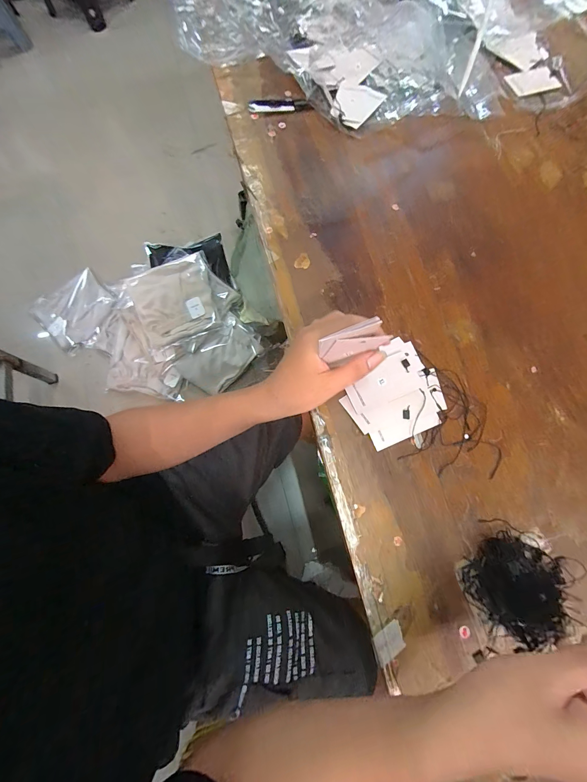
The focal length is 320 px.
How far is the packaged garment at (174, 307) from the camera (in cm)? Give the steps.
Edge pixels: (137, 321), (222, 283)
Real size ~ 31.4 cm
Apparent size = sqrt((222 - 137)**2 + (321 - 283)**2) = 93 px
Depth = focal length * real size / apparent size = 320 * 31.4 / 93 = 108.0 cm
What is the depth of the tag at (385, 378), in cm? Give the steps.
Edge pixels: (353, 407), (420, 360)
Real size ~ 9.5 cm
Apparent size = sqrt((420 - 353)**2 + (407 - 360)**2) = 82 px
Depth = focal length * real size / apparent size = 320 * 9.5 / 82 = 37.1 cm
